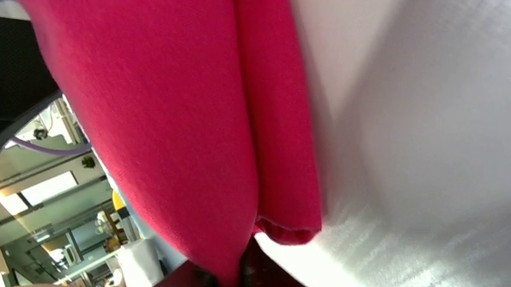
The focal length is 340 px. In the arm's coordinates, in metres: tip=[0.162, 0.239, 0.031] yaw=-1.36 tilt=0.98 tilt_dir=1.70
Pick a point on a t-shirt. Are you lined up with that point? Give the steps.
T-shirt: at (160, 106)
Spot straight below the gripper: (277, 205)
Gap right in the image ≈ 0.002 m
Gap up in the image ≈ 0.073 m
Image right, in the arm's axes = (cos(yaw), sin(yaw)) = (cos(-1.36), sin(-1.36)) = (0.209, -0.978)
Image up, in the arm's axes = (-sin(yaw), cos(yaw)) = (0.978, 0.209)
Move = gap right · image right + gap up · image up = 0.002 · (0.209, -0.978) + 0.073 · (0.978, 0.209) = (0.072, 0.013) m
Target = tip + move = (0.162, 0.239) + (0.072, 0.013) = (0.234, 0.252) m
Distance to move = √(0.072² + 0.013²) = 0.073 m
Lined up (within 0.02 m)? 0.073 ≥ 0.02, so no
